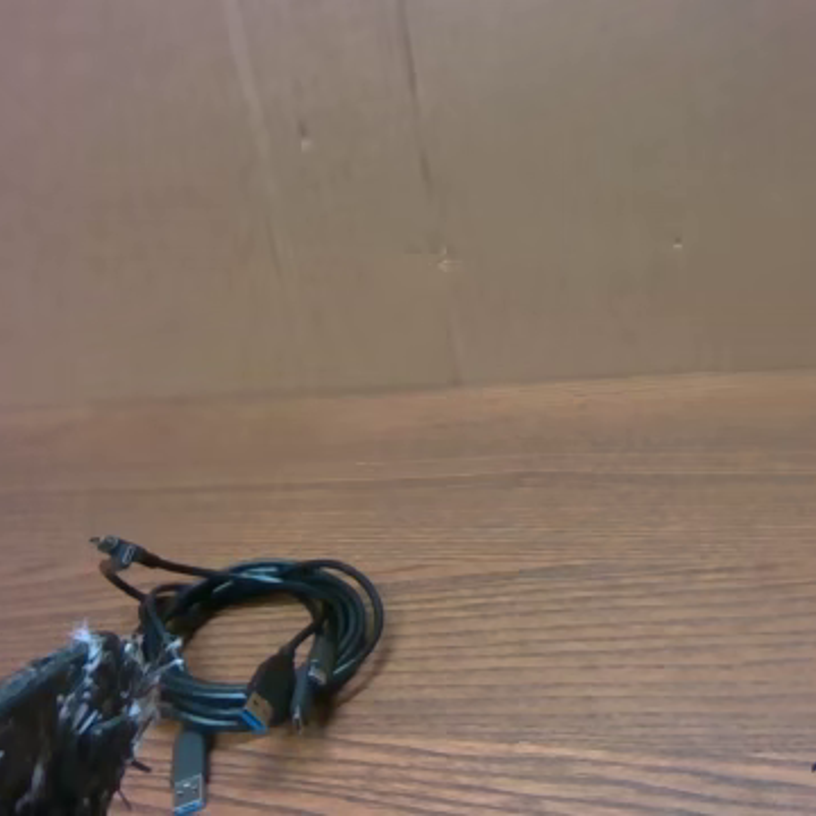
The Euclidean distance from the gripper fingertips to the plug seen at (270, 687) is 27 centimetres.
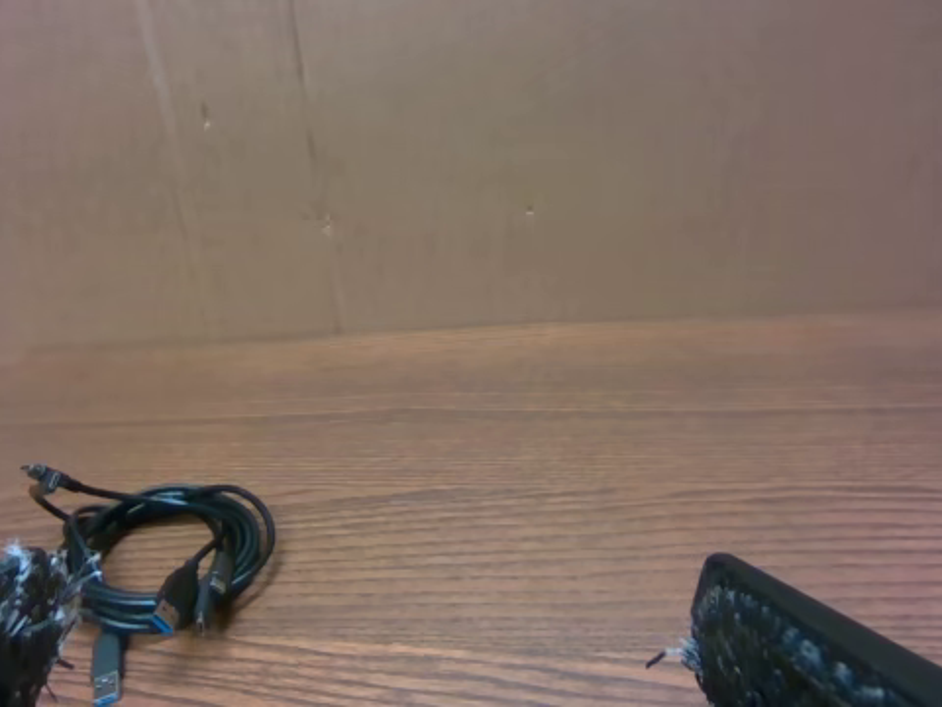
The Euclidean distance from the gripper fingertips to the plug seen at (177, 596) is 26 centimetres.
